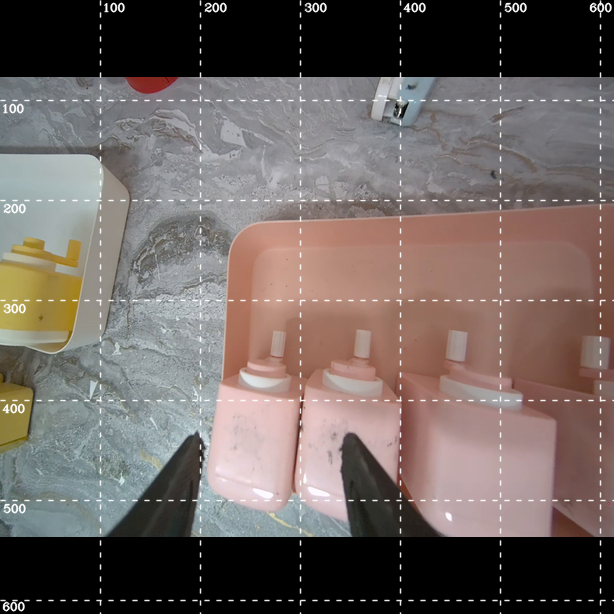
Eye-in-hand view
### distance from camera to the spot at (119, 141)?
Its depth is about 271 millimeters.

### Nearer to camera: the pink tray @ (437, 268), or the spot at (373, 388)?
Closer: the spot at (373, 388)

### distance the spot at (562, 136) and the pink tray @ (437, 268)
roughly 127 millimeters

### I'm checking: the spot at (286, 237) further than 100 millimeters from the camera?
yes

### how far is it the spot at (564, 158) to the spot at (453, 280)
Just about 115 millimeters.

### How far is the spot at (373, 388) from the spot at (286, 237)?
131 millimeters

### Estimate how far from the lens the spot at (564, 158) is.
Roughly 220 millimeters from the viewpoint.

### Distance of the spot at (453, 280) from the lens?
219 millimeters.

